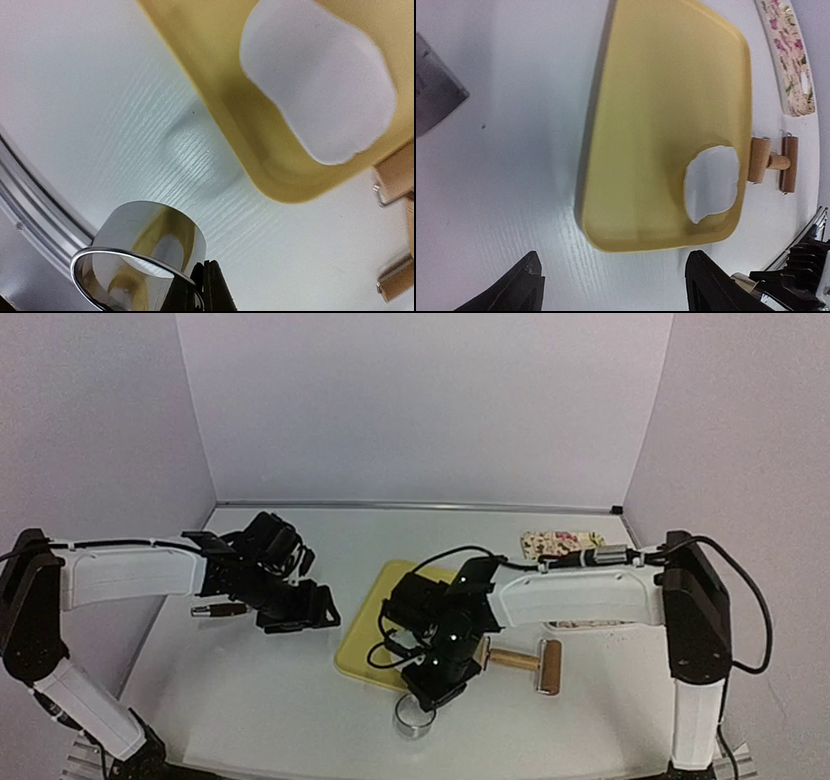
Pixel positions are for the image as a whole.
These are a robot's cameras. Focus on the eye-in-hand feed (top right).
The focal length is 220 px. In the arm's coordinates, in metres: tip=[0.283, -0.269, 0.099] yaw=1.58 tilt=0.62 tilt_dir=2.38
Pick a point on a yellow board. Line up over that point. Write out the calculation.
Yellow board: pixel (662, 117)
Going straight down, the gripper lands at: (566, 209)
Gap right in the picture ≈ 0.098 m
Gap up in the picture ≈ 0.086 m
Picture right, in the arm's axes = (cos(yaw), sin(yaw)) = (cos(1.58), sin(1.58)) = (-0.009, 1.000)
Picture up, in the arm's axes = (-sin(yaw), cos(yaw)) = (-1.000, -0.009)
Move = gap right × picture right + gap up × picture up = 0.098 × (-0.009, 1.000) + 0.086 × (-1.000, -0.009) = (-0.087, 0.097) m
New position = tip + move = (0.283, -0.269) + (-0.087, 0.097) = (0.196, -0.172) m
Length of the move = √((-0.087)² + 0.097²) = 0.130 m
Already lined up (within 0.02 m)? 0.130 ≥ 0.02, so no
